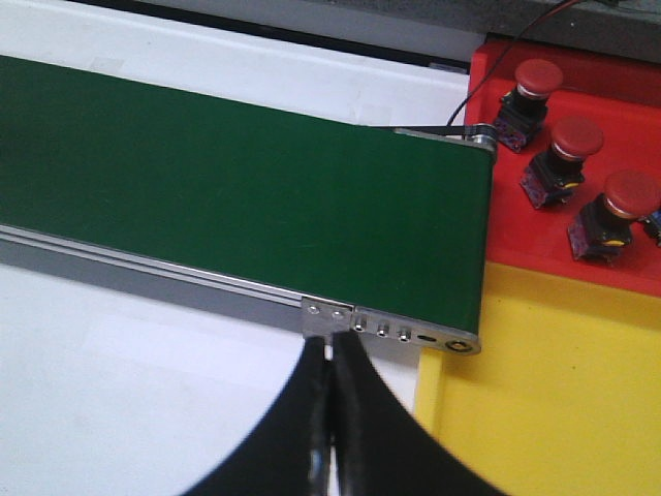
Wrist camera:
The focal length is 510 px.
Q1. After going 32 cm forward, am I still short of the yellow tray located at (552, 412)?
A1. No

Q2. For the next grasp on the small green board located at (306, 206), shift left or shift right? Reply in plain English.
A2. To reach the small green board located at (306, 206), the hand has to go left.

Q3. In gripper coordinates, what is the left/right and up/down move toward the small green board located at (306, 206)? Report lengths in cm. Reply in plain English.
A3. Aligning the claw with the small green board located at (306, 206) in the gripper frame takes 2.0 cm left and 3.4 cm down.

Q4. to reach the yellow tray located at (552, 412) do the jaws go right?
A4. Yes

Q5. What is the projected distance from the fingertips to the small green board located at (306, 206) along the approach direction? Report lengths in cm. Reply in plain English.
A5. To be level with the small green board located at (306, 206), the gripper must still advance 24.0 cm.

